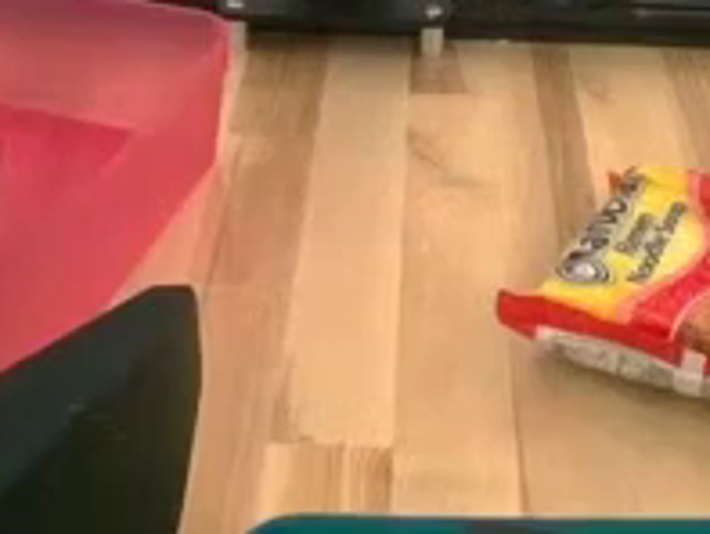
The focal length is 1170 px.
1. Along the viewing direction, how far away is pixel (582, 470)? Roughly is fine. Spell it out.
Forty-one centimetres
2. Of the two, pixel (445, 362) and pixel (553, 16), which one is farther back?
Pixel (553, 16)
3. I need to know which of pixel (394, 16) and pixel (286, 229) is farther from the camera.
Pixel (394, 16)
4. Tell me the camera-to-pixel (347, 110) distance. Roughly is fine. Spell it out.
Fifty-nine centimetres
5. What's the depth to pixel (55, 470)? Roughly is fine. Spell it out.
Eight centimetres
